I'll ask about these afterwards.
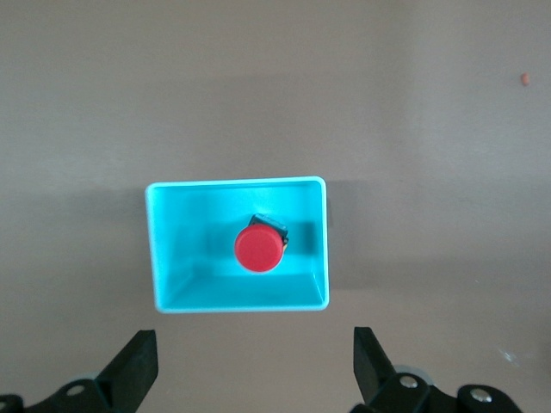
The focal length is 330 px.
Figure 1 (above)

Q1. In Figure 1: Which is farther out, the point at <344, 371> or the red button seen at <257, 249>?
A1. the point at <344, 371>

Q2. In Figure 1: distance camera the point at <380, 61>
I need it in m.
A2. 0.315 m

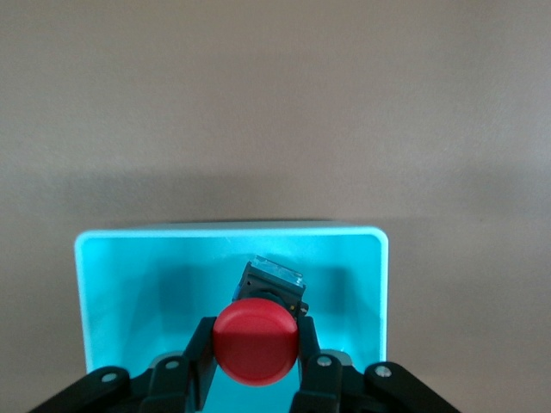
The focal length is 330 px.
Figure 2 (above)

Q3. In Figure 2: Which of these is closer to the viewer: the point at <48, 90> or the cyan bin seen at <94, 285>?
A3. the cyan bin seen at <94, 285>

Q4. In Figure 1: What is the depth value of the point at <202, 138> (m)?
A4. 0.332 m

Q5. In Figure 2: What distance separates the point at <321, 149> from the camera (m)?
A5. 0.218 m

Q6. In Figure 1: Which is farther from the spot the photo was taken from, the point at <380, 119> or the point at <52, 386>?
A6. the point at <52, 386>

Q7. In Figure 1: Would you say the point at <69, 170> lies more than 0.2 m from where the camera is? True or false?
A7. true

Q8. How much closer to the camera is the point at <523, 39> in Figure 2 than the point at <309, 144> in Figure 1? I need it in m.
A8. 0.124 m

